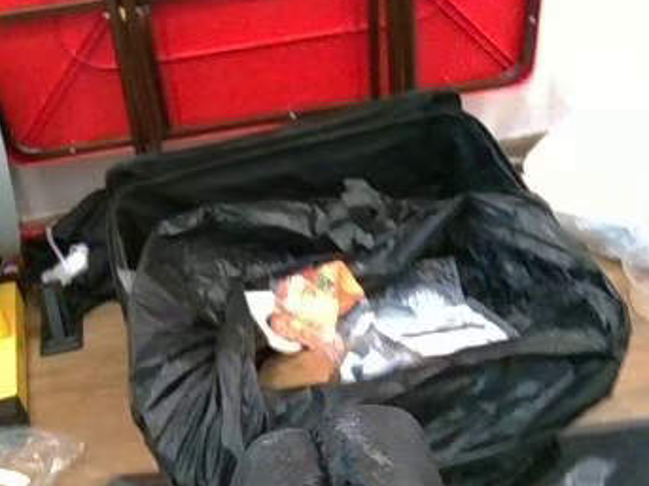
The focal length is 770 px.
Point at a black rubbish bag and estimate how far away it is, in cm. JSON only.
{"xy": [396, 193], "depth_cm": 98.8}
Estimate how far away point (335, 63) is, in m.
1.153
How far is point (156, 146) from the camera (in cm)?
114.5
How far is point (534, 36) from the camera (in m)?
1.172
